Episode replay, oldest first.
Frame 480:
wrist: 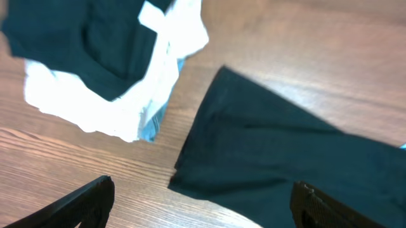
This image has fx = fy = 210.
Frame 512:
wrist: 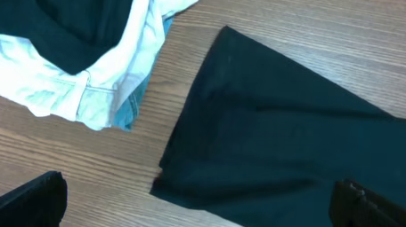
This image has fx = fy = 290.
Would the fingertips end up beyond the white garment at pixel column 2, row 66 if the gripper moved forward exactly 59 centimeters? yes
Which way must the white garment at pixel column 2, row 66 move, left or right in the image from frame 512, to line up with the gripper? right
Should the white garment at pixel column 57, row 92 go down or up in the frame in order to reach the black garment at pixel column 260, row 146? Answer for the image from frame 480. down
